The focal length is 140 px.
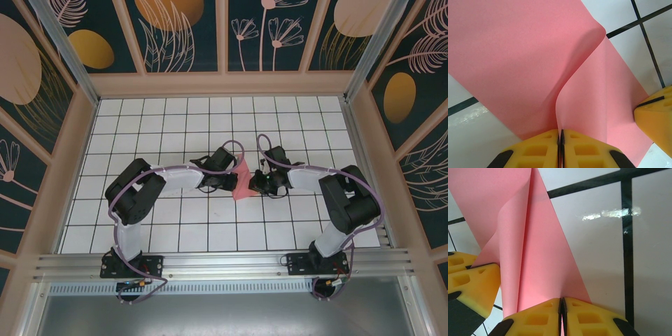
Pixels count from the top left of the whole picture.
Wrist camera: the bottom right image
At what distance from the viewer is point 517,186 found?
0.083 metres

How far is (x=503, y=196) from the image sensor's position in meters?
0.095

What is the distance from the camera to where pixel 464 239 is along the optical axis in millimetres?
151

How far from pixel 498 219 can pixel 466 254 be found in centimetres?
6.3

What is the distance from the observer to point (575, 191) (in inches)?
2.57

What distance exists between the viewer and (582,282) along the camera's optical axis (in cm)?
8.0

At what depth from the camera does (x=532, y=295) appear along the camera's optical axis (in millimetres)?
109

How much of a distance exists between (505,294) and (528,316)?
49mm

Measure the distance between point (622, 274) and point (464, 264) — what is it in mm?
114

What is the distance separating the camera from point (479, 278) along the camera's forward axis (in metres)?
0.099

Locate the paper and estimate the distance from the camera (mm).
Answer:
[539, 263], 93 mm

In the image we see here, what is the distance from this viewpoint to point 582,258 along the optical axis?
0.245 feet

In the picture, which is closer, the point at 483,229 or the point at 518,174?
the point at 518,174

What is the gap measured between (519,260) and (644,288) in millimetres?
75

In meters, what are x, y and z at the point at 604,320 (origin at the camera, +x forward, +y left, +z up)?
(0.061, -0.020, -0.030)

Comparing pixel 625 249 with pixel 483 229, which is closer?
pixel 625 249

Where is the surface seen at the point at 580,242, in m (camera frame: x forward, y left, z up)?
(0.072, -0.011, 0.006)

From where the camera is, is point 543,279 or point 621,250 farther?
point 543,279
